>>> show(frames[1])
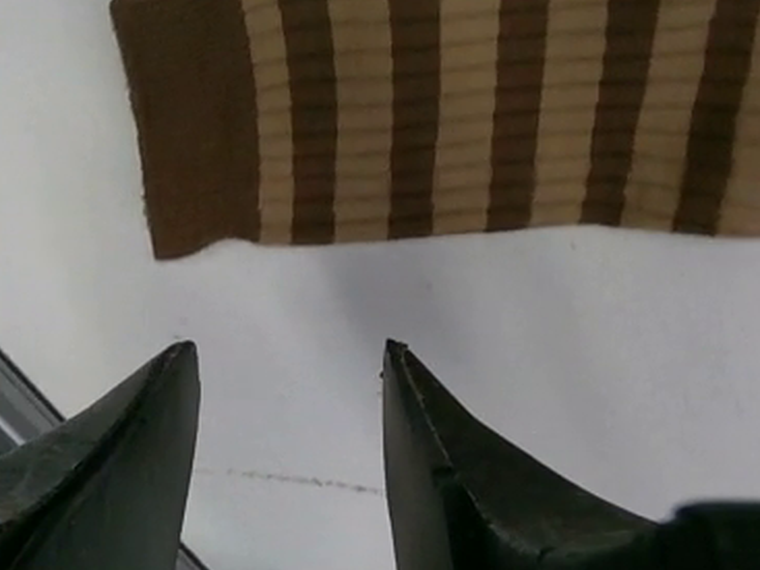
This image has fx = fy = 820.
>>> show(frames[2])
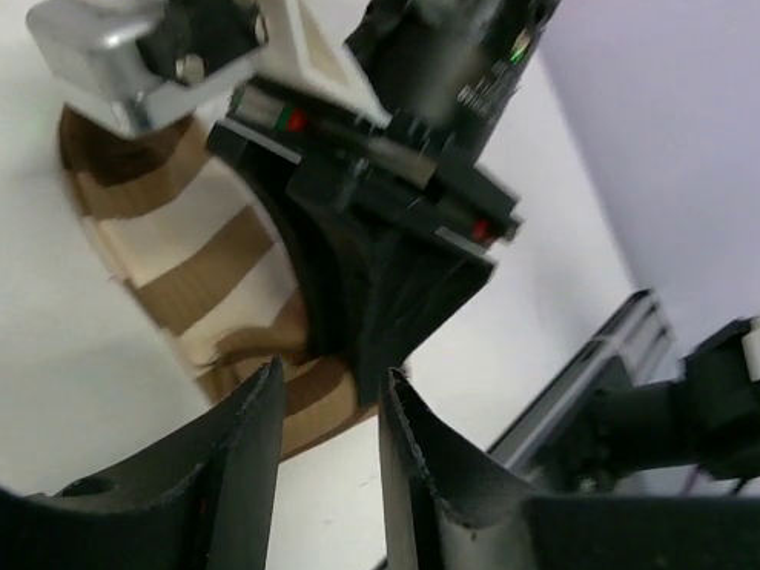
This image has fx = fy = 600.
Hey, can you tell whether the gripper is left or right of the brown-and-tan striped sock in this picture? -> right
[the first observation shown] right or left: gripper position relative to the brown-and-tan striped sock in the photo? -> left
